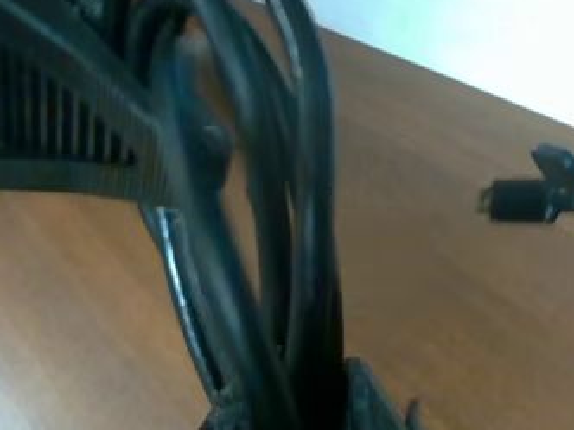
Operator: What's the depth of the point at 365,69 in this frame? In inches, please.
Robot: 31.1 in
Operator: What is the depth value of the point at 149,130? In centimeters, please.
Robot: 11.9 cm
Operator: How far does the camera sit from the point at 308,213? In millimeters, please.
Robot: 88 mm
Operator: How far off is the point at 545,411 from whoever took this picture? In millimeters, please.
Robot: 421 mm
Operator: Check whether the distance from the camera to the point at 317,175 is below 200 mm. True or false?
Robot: true
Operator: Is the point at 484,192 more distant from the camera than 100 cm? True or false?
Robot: false
